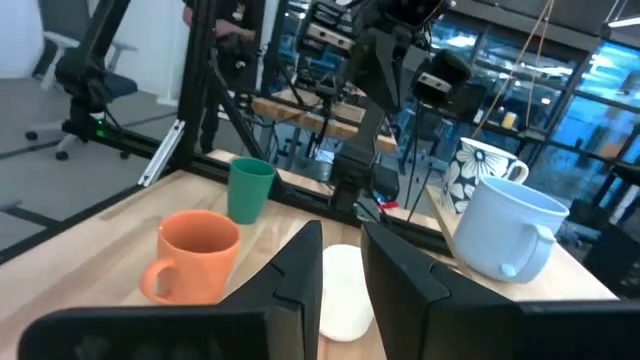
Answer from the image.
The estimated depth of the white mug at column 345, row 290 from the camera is 35.6 cm.
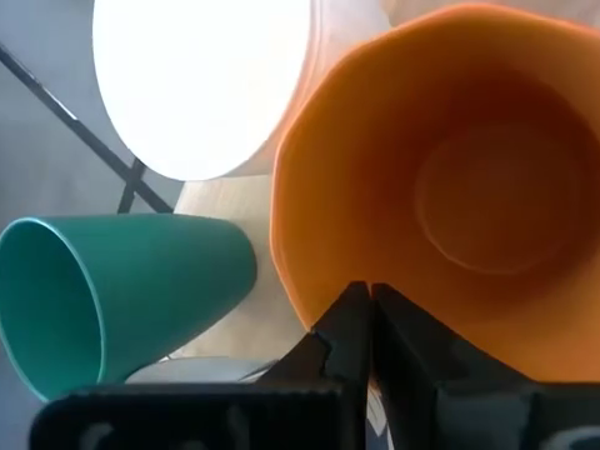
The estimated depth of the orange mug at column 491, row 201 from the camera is 14.0 cm.
